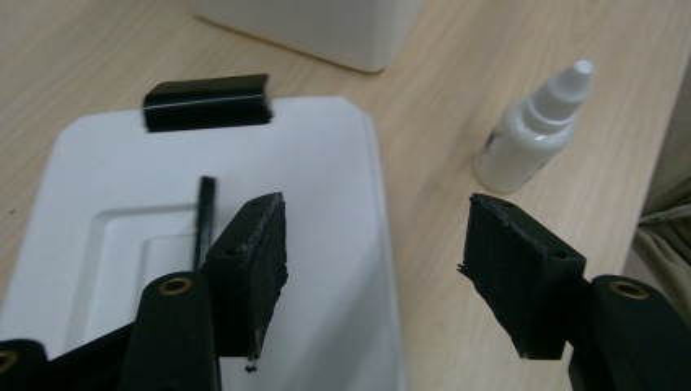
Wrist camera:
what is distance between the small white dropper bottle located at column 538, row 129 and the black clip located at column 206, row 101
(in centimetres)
Estimated: 16.1 centimetres.

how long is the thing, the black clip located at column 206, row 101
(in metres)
It comes to about 0.066 metres.

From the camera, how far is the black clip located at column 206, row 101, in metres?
Estimated at 0.186 metres.

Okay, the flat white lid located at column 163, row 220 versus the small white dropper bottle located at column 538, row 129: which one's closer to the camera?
Going with the small white dropper bottle.

